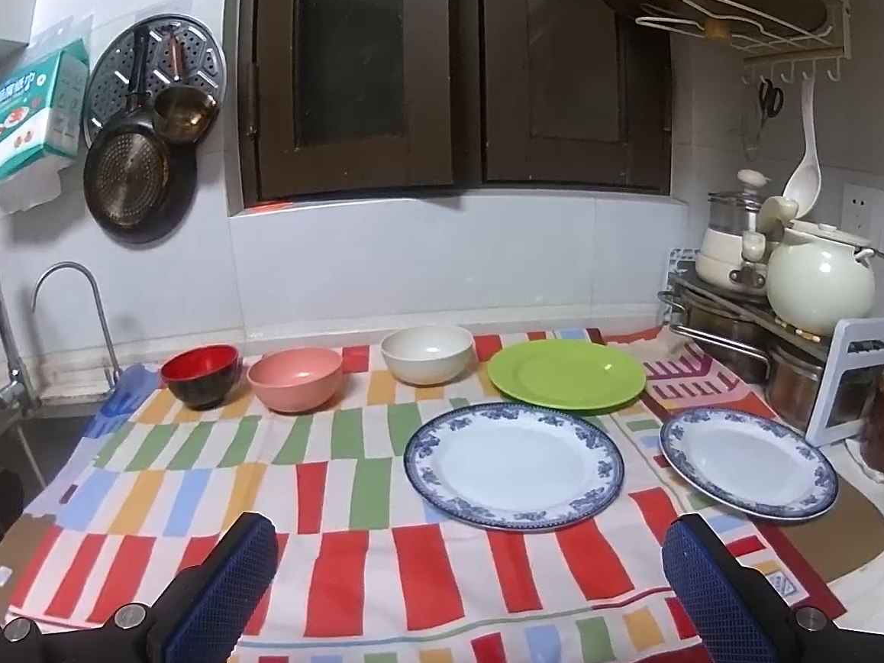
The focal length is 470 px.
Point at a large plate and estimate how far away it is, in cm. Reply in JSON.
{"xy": [495, 465], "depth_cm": 42.9}
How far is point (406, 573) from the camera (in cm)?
31.1
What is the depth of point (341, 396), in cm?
56.1
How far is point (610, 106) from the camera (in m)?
0.652
